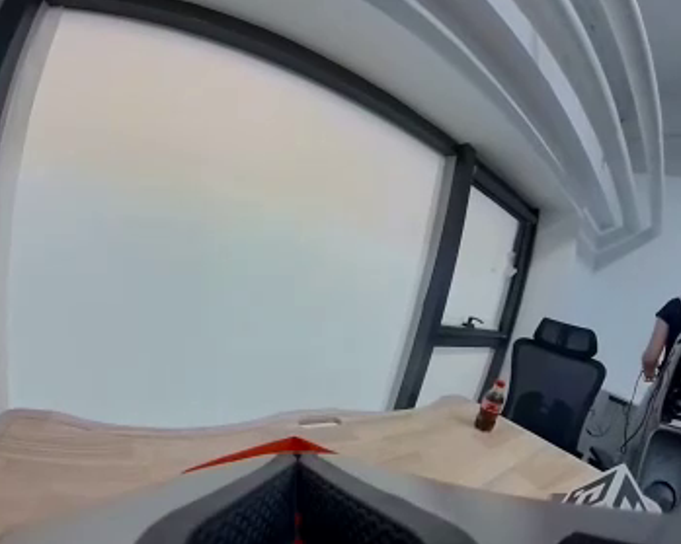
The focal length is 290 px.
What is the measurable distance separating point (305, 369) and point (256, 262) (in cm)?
44.8

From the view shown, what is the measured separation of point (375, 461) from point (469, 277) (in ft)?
4.03

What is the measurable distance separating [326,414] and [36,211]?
0.94m

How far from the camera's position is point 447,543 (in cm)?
4.9

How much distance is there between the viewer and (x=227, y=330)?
0.86 metres

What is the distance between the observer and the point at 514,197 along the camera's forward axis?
5.314 feet

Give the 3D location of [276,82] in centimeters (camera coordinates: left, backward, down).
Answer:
(18.6, -86.0, -61.1)

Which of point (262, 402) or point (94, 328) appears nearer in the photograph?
point (94, 328)

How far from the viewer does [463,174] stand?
1.32m

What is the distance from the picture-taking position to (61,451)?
11.49 inches

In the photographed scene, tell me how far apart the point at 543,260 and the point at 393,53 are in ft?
5.29

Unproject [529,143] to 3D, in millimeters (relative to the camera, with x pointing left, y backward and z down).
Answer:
(-787, -1122, -540)

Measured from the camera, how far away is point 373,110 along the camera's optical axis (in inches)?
41.93

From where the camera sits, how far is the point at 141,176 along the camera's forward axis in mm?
677

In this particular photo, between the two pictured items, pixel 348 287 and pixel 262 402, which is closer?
pixel 262 402

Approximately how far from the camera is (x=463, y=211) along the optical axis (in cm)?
134.8

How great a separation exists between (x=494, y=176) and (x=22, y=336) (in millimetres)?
2031

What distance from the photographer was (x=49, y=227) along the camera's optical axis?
0.55 m

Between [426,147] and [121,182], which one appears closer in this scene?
[121,182]

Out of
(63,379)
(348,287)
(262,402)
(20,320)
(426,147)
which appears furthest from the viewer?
(426,147)

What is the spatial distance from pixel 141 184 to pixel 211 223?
0.23 meters

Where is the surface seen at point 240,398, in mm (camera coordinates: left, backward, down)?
(337, -916, 438)

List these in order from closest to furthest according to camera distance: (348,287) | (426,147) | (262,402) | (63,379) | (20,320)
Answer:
1. (20,320)
2. (63,379)
3. (262,402)
4. (348,287)
5. (426,147)
